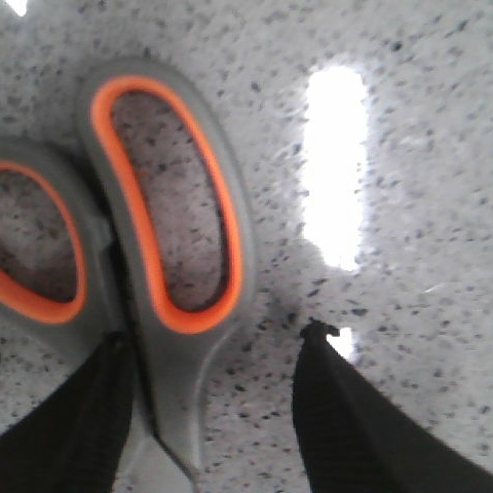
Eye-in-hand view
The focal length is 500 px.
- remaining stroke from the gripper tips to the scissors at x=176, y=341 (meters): 0.01
